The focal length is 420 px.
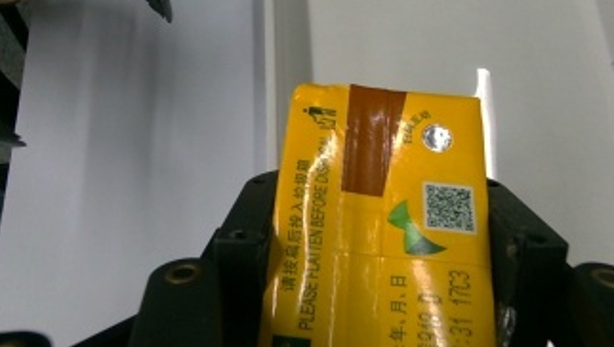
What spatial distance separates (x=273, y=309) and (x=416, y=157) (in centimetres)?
3.8

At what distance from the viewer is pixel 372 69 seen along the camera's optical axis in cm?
24.4

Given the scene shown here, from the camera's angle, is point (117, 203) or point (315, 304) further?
point (117, 203)

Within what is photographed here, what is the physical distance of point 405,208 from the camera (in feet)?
0.246

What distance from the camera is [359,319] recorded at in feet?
0.226

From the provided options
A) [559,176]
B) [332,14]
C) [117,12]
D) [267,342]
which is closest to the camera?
[267,342]

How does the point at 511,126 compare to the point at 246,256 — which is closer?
the point at 246,256

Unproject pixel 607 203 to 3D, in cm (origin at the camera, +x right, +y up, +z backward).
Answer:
(15.4, -1.5, -20.3)

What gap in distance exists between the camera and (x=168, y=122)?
25.4 centimetres

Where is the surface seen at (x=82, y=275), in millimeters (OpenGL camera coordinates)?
(-123, -56, -235)

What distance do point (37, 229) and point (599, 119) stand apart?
322 mm

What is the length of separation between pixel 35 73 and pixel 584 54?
13.33 inches

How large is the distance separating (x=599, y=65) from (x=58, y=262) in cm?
32.4

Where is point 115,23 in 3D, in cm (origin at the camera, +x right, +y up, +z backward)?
(-12.7, 9.9, -28.0)

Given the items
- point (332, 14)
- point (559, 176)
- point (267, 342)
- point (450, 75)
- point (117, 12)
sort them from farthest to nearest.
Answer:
1. point (117, 12)
2. point (332, 14)
3. point (450, 75)
4. point (559, 176)
5. point (267, 342)

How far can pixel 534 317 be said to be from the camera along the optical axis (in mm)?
70

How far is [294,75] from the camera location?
23.9cm

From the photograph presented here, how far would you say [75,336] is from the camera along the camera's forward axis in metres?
0.226

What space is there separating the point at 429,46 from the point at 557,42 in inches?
2.88

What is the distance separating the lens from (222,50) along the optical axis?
0.864ft

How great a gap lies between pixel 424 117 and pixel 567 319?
43 mm

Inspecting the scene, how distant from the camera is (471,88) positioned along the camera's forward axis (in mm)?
232

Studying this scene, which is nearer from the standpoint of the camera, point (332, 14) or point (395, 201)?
point (395, 201)
